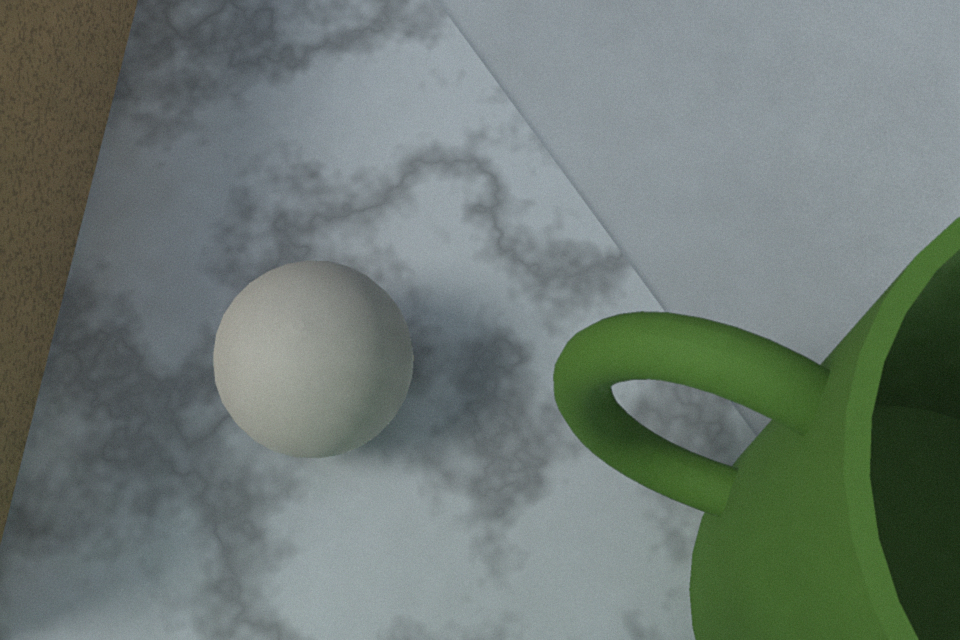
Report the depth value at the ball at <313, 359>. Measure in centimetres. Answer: Approx. 20.9 cm.
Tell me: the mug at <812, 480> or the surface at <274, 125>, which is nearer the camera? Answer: The mug at <812, 480>.
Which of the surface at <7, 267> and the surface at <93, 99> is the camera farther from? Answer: The surface at <93, 99>.
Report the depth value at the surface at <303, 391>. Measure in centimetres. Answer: Approx. 20.9 cm.
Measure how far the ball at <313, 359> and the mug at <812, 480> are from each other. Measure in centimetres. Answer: Approx. 9.9 cm.
